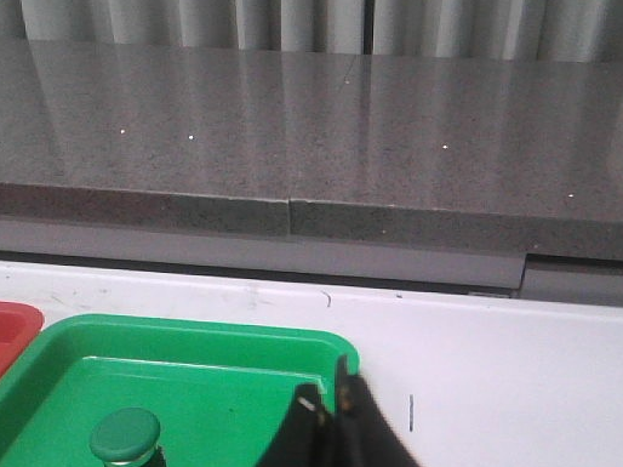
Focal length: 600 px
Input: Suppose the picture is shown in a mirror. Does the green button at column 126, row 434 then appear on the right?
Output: yes
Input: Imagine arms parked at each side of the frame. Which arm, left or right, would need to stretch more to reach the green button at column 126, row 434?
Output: right
